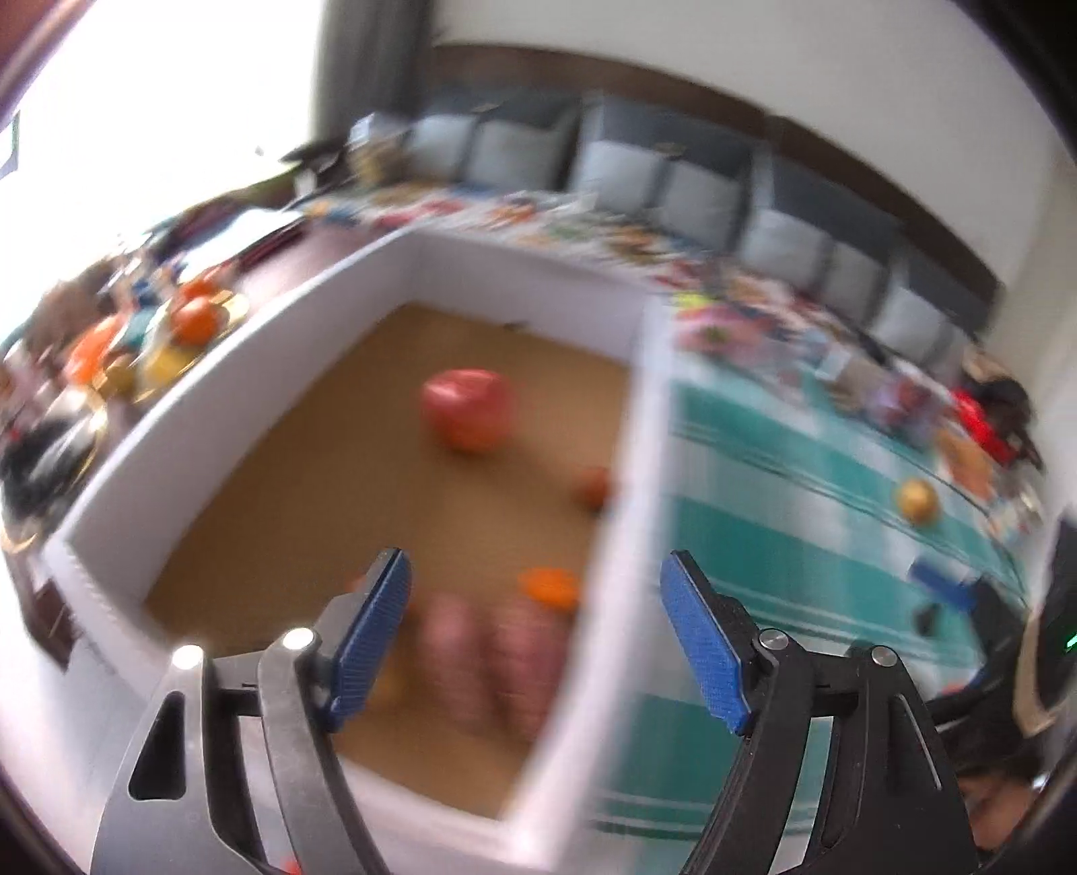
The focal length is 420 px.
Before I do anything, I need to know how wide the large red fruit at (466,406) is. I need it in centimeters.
roughly 6.9 cm

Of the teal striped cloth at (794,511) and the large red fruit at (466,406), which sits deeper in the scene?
the teal striped cloth

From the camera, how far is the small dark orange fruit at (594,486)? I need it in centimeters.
roughly 30.6 cm

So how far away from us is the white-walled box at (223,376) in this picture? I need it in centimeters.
roughly 23.5 cm

